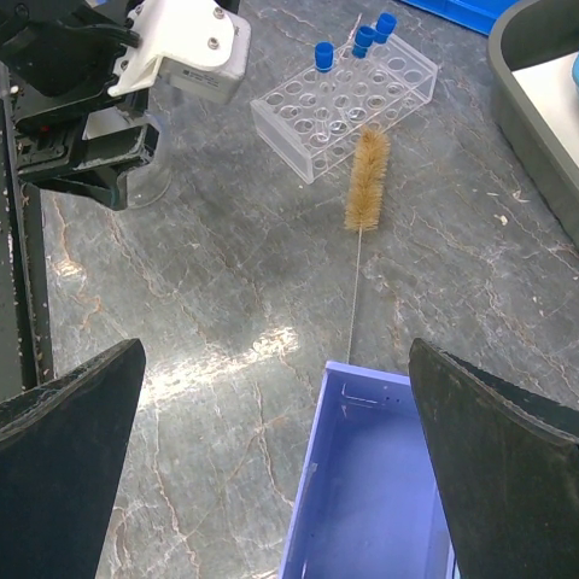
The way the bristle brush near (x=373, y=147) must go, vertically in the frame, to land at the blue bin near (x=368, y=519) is down.
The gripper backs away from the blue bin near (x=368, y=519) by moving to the left.
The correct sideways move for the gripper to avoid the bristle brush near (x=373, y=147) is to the left.
